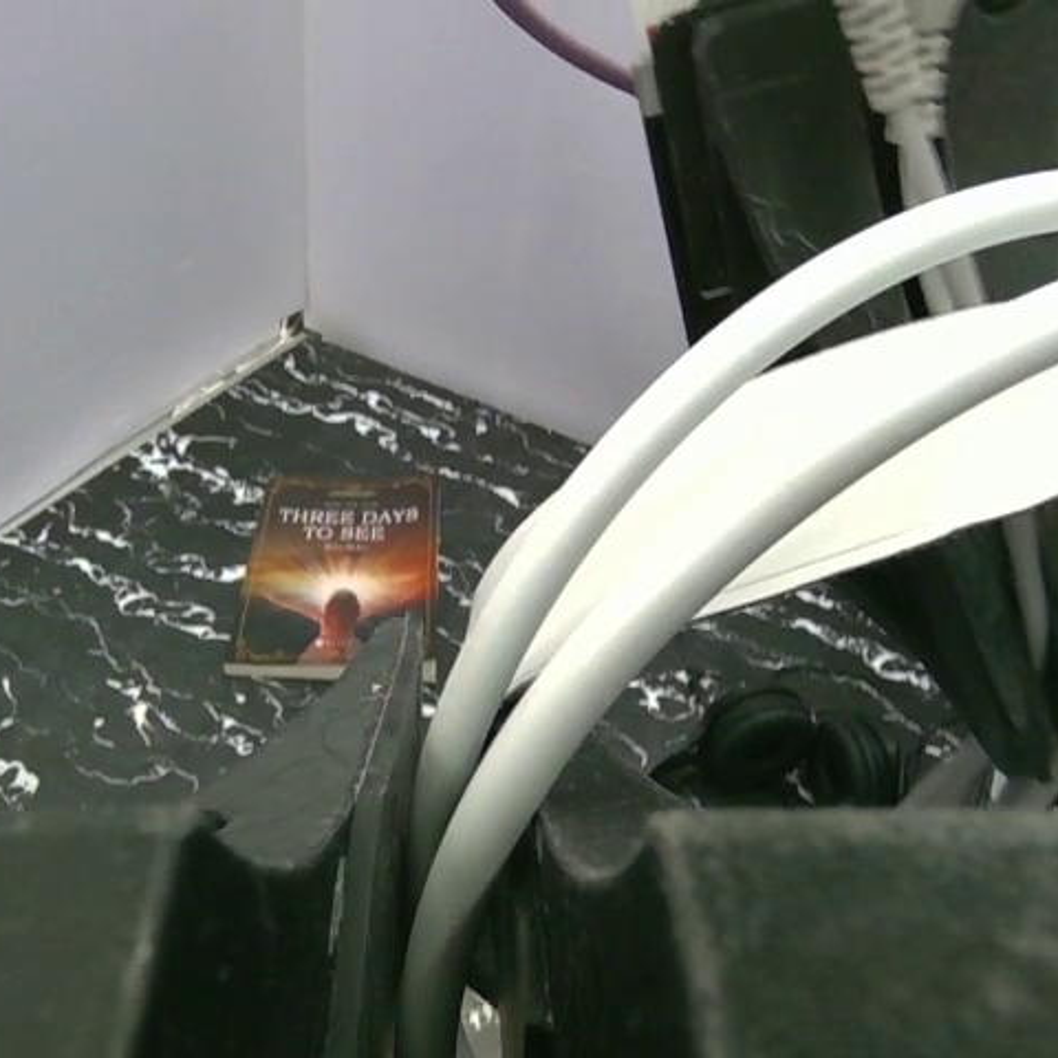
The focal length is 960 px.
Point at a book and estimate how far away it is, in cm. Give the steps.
Location: (347, 541)
Edges: (245, 577), (437, 577)
Size in the image = 437 - 245 = 192 px
Actual size ~ 14.5 cm
Depth = focal length * actual size / size in the image = 960 * 14.5 / 192 = 72.5 cm
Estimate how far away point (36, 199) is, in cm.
69.5
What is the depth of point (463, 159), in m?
0.842
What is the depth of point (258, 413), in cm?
89.1
